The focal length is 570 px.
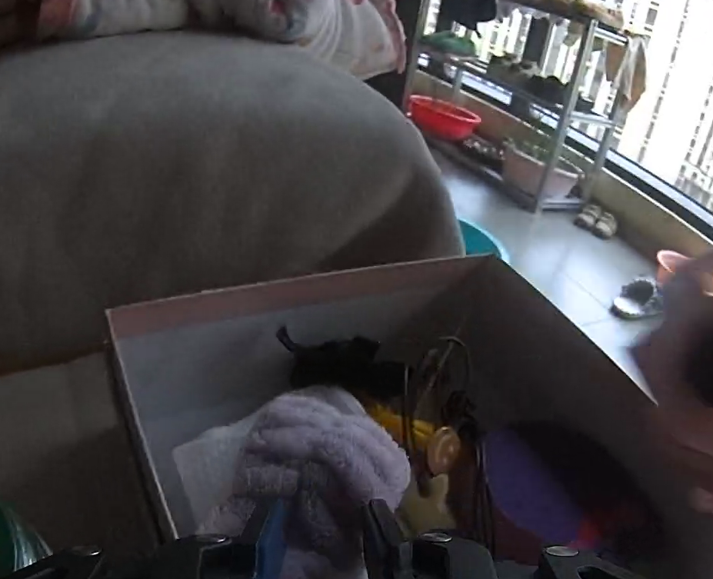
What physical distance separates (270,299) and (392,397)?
6.9 centimetres

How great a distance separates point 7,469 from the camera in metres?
0.207

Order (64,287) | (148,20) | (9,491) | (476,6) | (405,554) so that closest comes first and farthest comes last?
1. (405,554)
2. (9,491)
3. (64,287)
4. (148,20)
5. (476,6)

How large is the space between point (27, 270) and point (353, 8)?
1.110 ft

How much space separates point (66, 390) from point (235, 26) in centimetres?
28.2

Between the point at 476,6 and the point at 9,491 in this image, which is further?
the point at 476,6

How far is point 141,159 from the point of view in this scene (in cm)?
23.9

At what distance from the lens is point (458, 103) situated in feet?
8.902

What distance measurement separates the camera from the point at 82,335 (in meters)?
0.267

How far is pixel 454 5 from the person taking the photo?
228.5 centimetres

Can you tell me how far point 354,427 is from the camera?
0.598ft

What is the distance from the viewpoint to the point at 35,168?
0.716 ft

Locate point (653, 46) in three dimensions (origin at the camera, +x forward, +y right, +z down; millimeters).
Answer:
(1941, 1184, -1009)

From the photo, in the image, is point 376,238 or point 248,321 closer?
point 248,321

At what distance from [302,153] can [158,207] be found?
0.072 metres

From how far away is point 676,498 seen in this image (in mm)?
201

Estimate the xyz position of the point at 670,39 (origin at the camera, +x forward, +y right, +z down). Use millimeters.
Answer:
(1879, 1235, -1027)

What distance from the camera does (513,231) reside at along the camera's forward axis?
188.3 cm

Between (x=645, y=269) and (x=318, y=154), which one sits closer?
(x=318, y=154)

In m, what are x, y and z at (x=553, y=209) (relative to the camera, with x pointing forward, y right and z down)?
(2.110, 0.752, -0.321)

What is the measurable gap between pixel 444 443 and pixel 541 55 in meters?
2.423

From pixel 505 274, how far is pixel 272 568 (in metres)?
0.210

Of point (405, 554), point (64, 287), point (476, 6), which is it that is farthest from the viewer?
point (476, 6)
